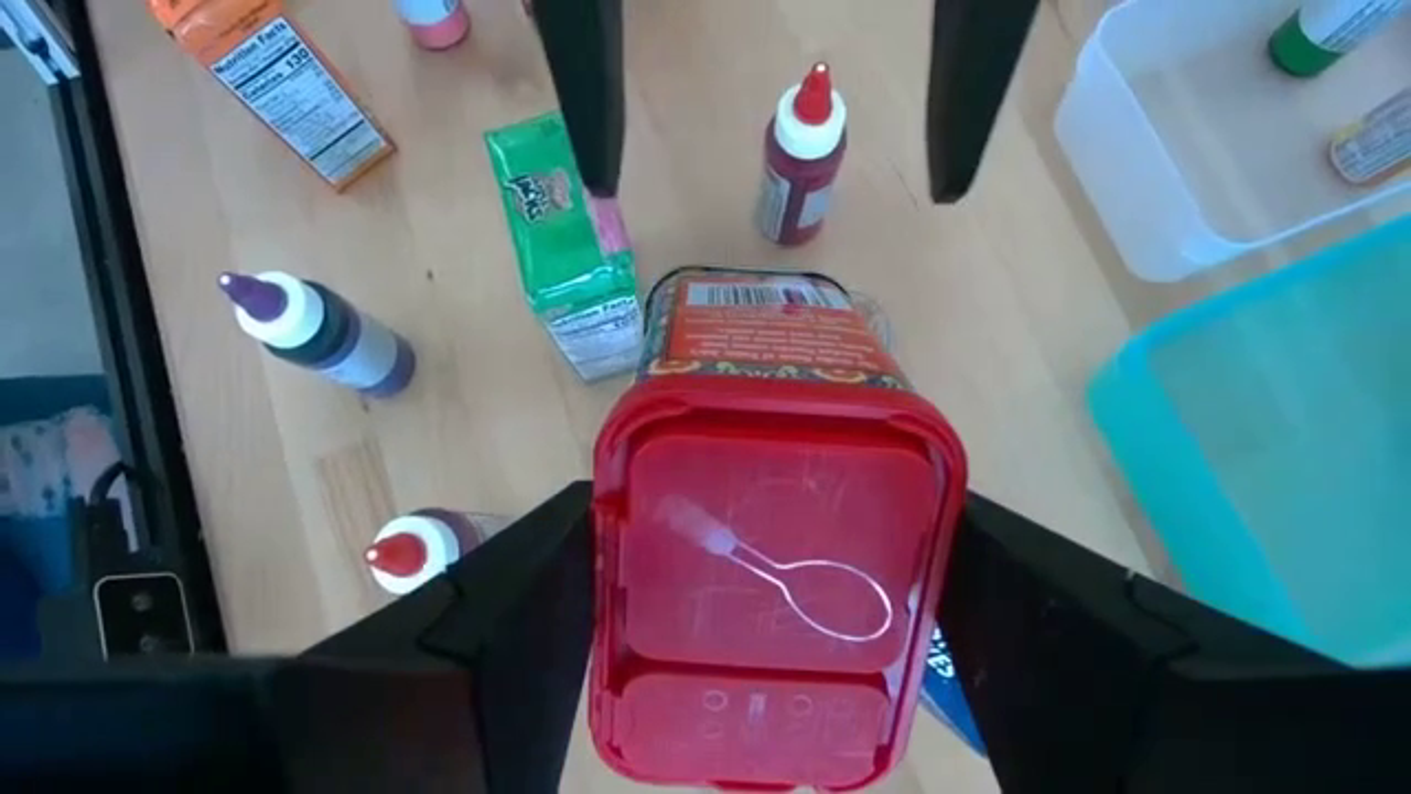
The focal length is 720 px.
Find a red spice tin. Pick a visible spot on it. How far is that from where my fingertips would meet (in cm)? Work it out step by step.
Where the fingertips would meet: at (772, 514), depth ≈ 10.9 cm
Red spice tin: at (770, 550), depth ≈ 9.1 cm
Forward = object depth - fingertip depth = 9.1 - 10.9 = -1.8 cm
Right of the fingertips ≈ -0.2 cm
Down from the fingertips ≈ 0.1 cm
Distance = √(forward² + right² + down²) = √((-1.8)² + (-0.2)² + 0.1²) = 1.8 cm
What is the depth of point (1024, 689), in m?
0.078
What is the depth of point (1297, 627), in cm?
27.0
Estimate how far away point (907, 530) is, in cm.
9.0
